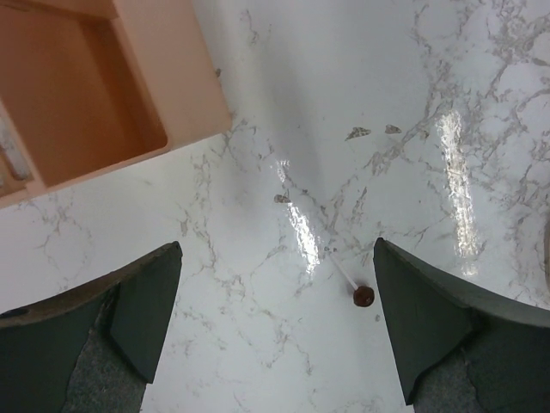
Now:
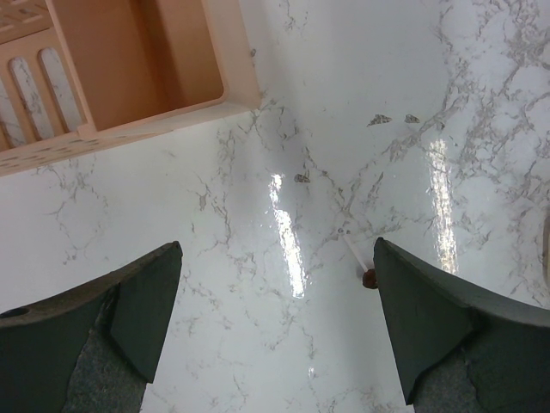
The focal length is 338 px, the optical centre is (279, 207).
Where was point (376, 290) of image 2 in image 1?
[369, 306]
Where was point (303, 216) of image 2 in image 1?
[287, 236]
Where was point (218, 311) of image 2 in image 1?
[212, 333]
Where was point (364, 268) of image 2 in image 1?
[354, 286]
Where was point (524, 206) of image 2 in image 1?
[521, 212]
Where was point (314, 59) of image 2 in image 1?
[283, 74]
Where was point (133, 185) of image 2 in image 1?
[113, 215]
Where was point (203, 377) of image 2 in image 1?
[204, 395]
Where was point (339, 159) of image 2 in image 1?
[319, 176]
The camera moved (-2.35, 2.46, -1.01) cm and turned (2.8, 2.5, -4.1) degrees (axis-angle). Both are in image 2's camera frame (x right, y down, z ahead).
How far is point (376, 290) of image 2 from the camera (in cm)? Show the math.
Same point in image 1: (369, 306)
Lens distortion: small
Corrected for the turn = (369, 306) rotated by (-2.8, -2.5, 4.1) degrees = (347, 329)
Disparity in y = 329 - 290 = 39 px
Pixels from centre = 329 - 207 = 122 px
Depth = (focal length * move down - pixels from centre * move ahead) / disparity = (338 * 2.46 - 122 * (-1.01)) / 39 = (831.48 - (-123.22)) / 39 = 954.7 / 39 = 24.5 cm
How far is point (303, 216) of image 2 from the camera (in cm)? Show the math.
Same point in image 1: (287, 236)
Lens distortion: small
Corrected for the turn = (287, 236) rotated by (-2.8, -2.5, 4.1) degrees = (270, 253)
Disparity in y = 253 - 216 = 37 px
Pixels from centre = 253 - 207 = 46 px
Depth = (focal length * move down - pixels from centre * move ahead) / disparity = (338 * 2.46 - 46 * (-1.01)) / 37 = (831.48 - (-46.46)) / 37 = 877.94 / 37 = 23.7 cm
